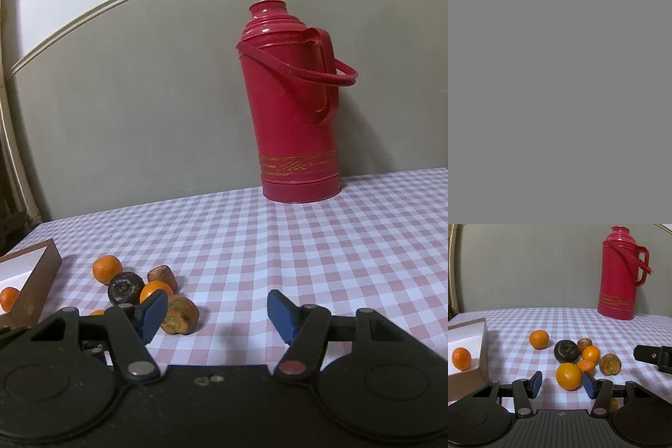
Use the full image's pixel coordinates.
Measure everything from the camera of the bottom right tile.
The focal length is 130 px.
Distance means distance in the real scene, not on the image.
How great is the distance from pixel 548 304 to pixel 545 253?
0.760 ft

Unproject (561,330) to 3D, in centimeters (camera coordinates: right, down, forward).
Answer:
(0.2, -1.5, 33.1)

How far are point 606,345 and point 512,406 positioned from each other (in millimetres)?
221

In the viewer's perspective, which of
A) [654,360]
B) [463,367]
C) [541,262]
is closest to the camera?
[654,360]

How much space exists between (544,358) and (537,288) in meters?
0.392

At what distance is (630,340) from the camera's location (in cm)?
28.7

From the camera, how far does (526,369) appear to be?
0.645 ft

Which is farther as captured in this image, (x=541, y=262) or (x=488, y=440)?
(x=541, y=262)

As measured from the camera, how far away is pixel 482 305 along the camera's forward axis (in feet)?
1.819

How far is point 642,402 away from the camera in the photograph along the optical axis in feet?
0.192

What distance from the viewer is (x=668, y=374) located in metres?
0.169

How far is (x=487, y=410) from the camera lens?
0.053 metres

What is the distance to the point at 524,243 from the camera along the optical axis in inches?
16.97

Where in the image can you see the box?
(483, 345)

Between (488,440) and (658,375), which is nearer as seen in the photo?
(488,440)

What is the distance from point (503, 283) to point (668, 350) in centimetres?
60.7

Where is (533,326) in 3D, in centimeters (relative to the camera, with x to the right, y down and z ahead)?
(-7.2, -2.5, 35.0)

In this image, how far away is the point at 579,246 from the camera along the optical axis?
1.437 ft
